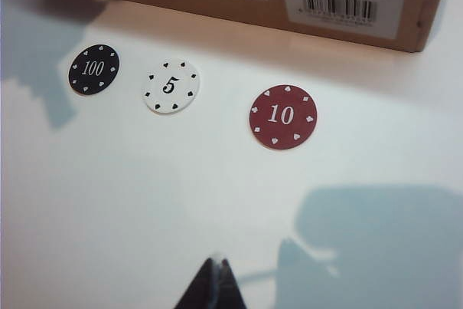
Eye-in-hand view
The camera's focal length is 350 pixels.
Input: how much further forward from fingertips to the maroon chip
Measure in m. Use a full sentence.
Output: In the pointing direction, the distance still to close between the jaws and the maroon chip is 0.110 m.
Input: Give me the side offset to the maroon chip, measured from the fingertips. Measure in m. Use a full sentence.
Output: I need to move sideways to line up with the maroon chip, and the move is 0.026 m right.
